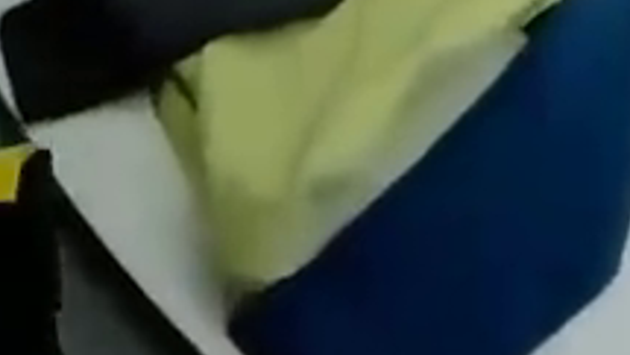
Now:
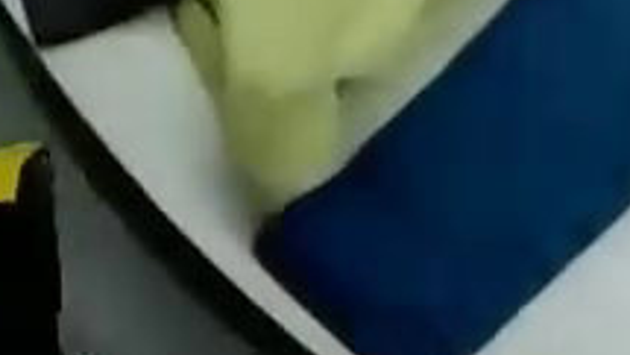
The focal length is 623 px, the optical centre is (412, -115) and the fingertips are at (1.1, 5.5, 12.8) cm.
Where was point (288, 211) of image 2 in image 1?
[264, 295]
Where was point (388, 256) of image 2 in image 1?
[361, 341]
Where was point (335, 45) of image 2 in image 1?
[312, 135]
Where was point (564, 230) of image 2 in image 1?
[530, 318]
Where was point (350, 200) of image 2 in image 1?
[324, 287]
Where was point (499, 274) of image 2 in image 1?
out of view
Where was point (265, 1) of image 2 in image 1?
[244, 91]
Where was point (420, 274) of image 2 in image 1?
out of view
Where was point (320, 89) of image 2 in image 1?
[297, 178]
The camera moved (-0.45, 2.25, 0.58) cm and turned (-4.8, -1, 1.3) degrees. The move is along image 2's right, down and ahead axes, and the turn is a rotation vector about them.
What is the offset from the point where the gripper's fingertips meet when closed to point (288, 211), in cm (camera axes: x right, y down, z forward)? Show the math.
Match in image 1: (264, 295)
Lens distortion: too large to triangulate
Depth by eye ~ 21.3 cm
Right of the camera ~ -4.8 cm
Down from the camera ~ 12.6 cm
From the fingertips = (right, down, depth) - fingertips = (-4.8, 12.6, 21.3) - (1.1, 5.5, 12.8) = (-5.9, 7.1, 8.5) cm
Would closing now pinch that exact spot? no
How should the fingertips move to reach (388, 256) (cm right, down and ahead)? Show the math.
Match in image 1: (361, 341)
Lens distortion: too large to triangulate
Depth by eye ~ 19.6 cm
Right of the camera ~ -0.9 cm
Down from the camera ~ 13.4 cm
From the fingertips = (right, down, depth) - fingertips = (-0.9, 13.4, 19.6) - (1.1, 5.5, 12.8) = (-2.0, 7.9, 6.8) cm
Would closing now pinch that exact spot? no
